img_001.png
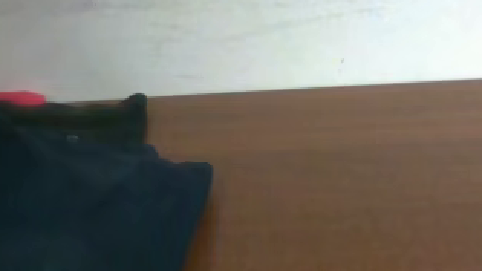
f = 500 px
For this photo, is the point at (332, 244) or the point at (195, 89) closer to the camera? The point at (332, 244).
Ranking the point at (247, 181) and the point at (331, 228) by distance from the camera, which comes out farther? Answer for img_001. The point at (247, 181).
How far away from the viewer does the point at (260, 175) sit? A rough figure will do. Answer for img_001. 465mm.
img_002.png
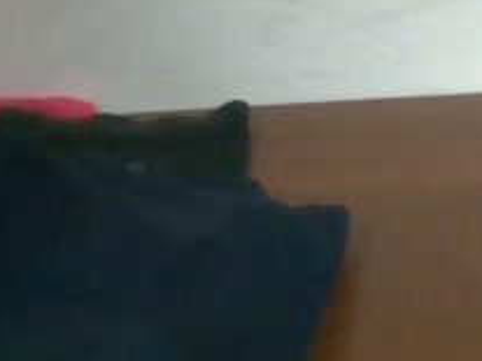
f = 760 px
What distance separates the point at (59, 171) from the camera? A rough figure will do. 449mm.
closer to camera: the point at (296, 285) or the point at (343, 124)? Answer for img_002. The point at (296, 285).
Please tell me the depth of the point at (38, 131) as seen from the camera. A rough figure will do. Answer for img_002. 591mm.
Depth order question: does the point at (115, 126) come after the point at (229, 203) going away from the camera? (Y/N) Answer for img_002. Y.
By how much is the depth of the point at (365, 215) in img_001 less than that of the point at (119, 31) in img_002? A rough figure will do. 214mm.
